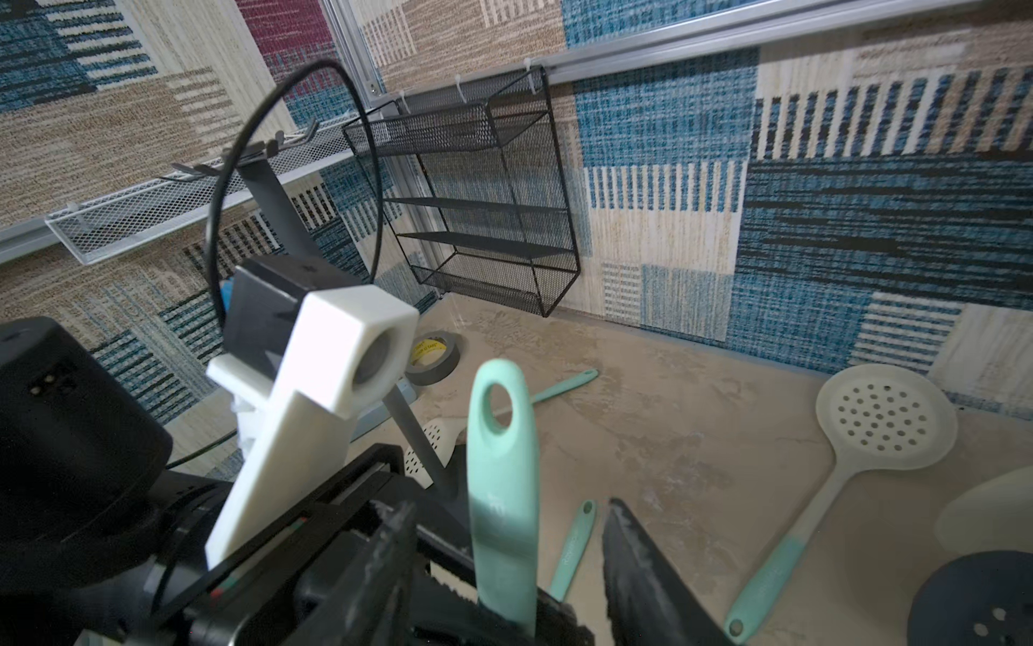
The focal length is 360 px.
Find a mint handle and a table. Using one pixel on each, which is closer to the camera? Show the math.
Mint handle: at (501, 447), depth ≈ 10.4 cm
Table: at (700, 453), depth ≈ 43.4 cm
Depths: 10.4 < 43.4
Answer: mint handle
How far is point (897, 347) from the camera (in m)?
0.43
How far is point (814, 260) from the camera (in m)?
0.44
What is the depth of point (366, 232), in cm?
77.0
